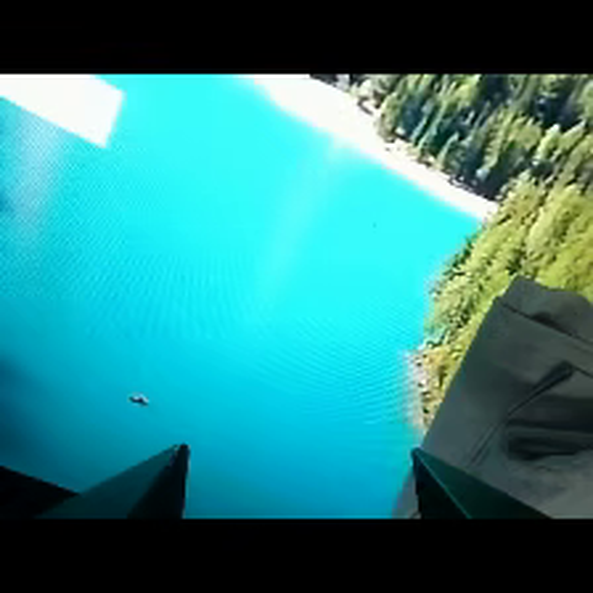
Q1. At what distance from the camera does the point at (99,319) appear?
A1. approximately 363 mm

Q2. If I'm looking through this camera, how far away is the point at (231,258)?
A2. approximately 348 mm

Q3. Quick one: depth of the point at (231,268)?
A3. approximately 351 mm

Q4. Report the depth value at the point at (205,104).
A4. approximately 314 mm

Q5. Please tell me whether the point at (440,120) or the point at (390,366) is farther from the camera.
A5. the point at (390,366)

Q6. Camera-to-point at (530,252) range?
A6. approximately 347 mm

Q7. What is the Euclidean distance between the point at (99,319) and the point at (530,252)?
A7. approximately 254 mm

